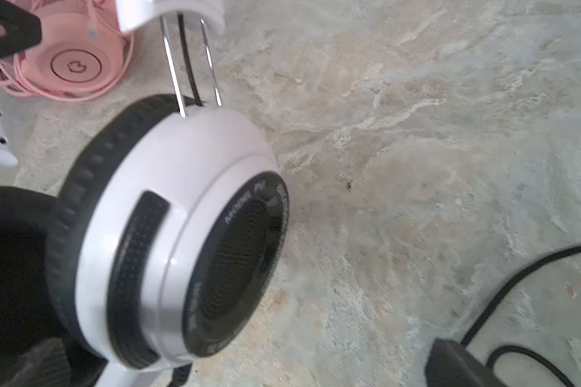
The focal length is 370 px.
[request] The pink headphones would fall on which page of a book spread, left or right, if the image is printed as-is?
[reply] left
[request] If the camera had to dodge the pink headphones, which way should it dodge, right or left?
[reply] right
